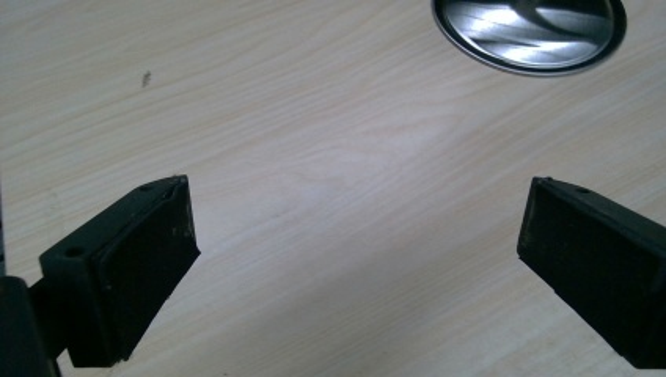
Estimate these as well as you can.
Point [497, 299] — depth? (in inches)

I'd say 7.3 inches.

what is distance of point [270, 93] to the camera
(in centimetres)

Its depth is about 25.0 centimetres.

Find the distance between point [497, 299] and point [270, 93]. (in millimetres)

Close to 199 millimetres.

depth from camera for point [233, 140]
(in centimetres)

Around 23.4 centimetres.

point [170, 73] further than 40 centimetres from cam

No.

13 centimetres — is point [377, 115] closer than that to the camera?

No.

